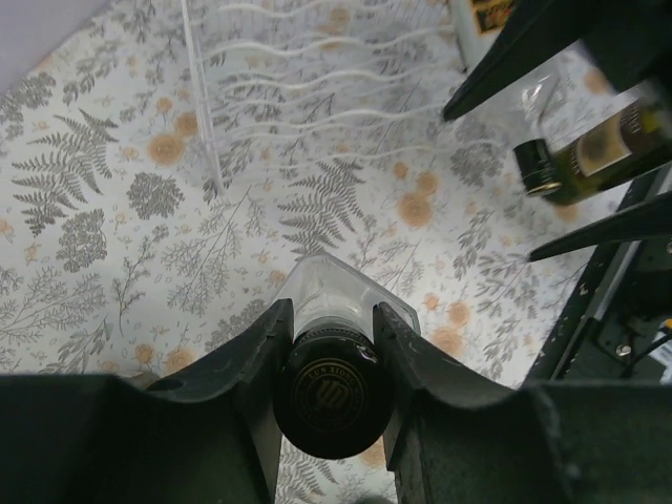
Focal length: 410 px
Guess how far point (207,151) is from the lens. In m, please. approximately 0.493 meters
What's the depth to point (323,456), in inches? approximately 4.0 inches
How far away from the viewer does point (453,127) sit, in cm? approximately 55.9 centimeters
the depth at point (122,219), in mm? approximately 465 millimeters
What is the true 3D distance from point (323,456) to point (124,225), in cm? approximately 44.4 centimeters
